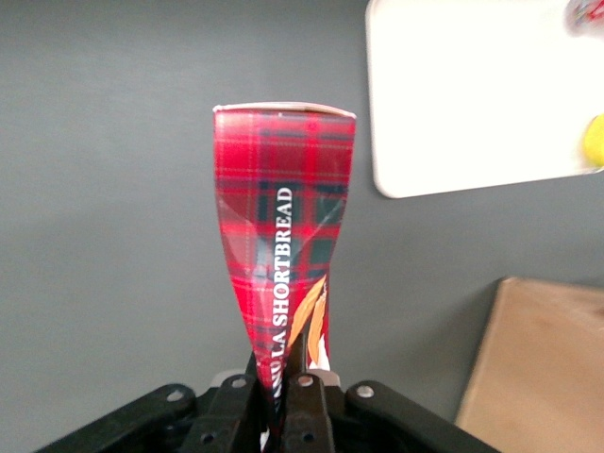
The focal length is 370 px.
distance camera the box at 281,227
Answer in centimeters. The camera is 10.8 cm from the box at 281,227.
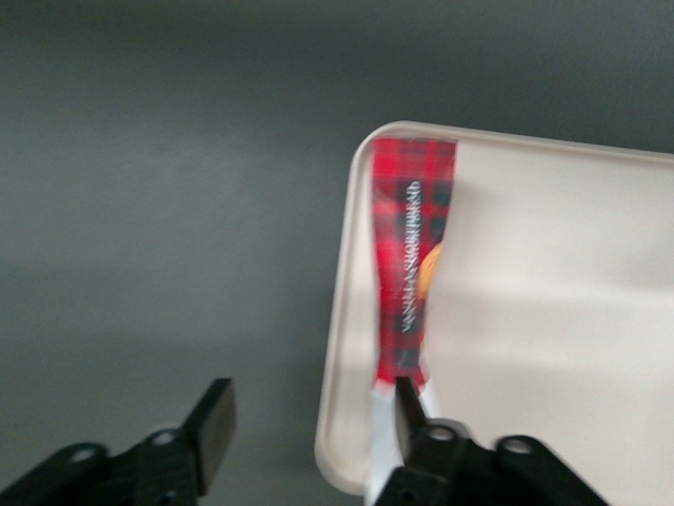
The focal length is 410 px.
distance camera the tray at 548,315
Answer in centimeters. The camera is 29.4 cm from the tray at 548,315.
